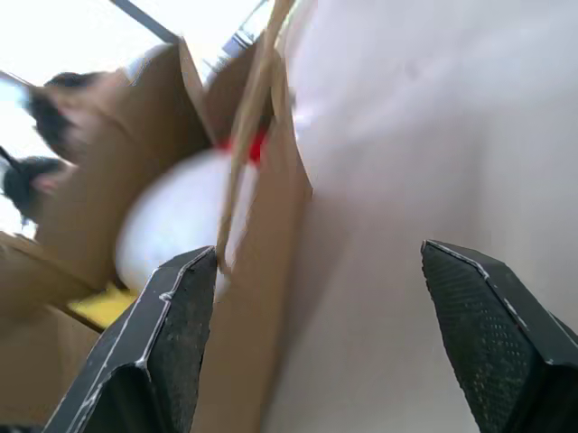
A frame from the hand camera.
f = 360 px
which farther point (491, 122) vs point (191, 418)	Point (491, 122)
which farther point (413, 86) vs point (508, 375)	Point (413, 86)
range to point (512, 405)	0.06 m
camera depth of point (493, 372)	0.07 m
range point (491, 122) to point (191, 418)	0.18 m
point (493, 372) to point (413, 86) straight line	0.21 m
